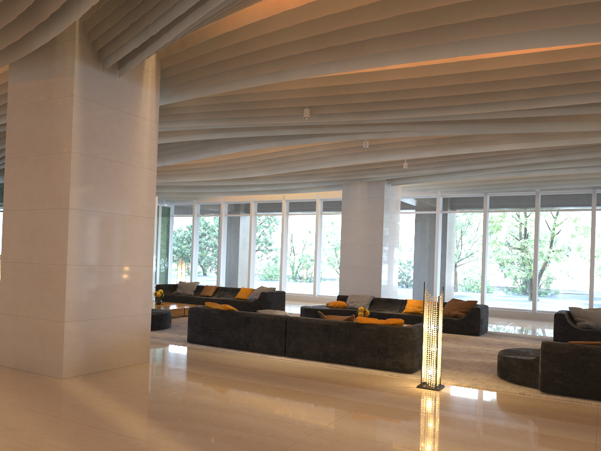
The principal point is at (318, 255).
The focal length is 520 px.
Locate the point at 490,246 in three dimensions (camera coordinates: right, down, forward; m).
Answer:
(4.98, -0.27, 15.02)

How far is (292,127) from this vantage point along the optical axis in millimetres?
8708

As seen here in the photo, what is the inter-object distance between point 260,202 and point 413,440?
15514 millimetres

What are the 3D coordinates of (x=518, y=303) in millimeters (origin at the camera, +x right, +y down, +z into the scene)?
(5617, 1357, 14618)

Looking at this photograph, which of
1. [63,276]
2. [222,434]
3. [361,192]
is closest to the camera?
[222,434]

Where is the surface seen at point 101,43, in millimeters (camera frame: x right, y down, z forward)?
(-2391, -2336, 5743)

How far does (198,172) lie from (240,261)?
5716mm

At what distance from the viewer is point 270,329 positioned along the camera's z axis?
7.50 meters

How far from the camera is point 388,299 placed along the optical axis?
1198cm

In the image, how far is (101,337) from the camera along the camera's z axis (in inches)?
242

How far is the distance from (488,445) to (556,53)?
4633 mm

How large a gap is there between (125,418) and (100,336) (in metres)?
1.99

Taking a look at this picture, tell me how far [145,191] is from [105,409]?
9.82 ft

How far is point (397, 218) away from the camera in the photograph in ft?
48.3

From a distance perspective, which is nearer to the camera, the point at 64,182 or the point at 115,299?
the point at 64,182

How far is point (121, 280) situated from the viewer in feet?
20.9

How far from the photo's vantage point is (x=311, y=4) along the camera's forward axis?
5.28m

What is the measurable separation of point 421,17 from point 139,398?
4.58m

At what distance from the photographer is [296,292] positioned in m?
18.1

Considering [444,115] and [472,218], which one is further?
[472,218]

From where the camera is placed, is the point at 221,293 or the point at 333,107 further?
the point at 221,293

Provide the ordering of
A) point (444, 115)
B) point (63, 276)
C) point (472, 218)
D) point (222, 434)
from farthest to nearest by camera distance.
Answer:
point (472, 218) → point (444, 115) → point (63, 276) → point (222, 434)

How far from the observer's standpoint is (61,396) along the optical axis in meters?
5.02
